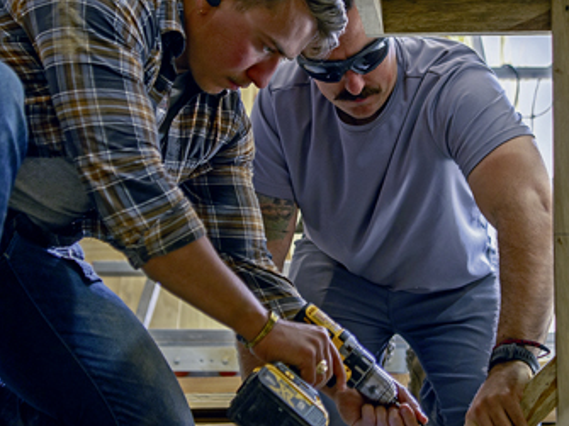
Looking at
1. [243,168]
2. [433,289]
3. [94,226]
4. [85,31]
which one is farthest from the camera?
[433,289]

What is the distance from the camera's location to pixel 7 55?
67.8 inches

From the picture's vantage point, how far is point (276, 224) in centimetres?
289

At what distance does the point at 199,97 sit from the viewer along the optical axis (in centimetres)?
205

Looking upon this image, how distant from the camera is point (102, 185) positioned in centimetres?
155

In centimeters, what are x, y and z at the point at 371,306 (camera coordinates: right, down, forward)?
(29, 31, 293)

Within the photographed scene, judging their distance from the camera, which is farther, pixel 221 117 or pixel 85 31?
pixel 221 117

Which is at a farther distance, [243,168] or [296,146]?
[296,146]

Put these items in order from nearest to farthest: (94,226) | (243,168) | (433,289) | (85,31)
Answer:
(85,31) → (94,226) → (243,168) → (433,289)

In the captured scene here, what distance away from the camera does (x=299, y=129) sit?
2856mm

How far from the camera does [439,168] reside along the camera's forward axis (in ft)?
9.03

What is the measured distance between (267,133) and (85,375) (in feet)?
4.26

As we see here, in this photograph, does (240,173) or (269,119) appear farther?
(269,119)

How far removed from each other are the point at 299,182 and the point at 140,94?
131 centimetres

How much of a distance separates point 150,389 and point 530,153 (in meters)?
1.16

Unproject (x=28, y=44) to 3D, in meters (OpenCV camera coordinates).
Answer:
(-0.50, -0.33, 1.73)

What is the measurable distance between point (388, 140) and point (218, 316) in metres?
1.31

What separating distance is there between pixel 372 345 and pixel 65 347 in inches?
53.8

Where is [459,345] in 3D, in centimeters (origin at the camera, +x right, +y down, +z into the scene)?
(57, 43, 285)

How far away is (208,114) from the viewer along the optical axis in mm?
2075

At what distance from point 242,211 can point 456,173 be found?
94 centimetres

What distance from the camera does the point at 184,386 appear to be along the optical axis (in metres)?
4.08

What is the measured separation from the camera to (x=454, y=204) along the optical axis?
2.83m
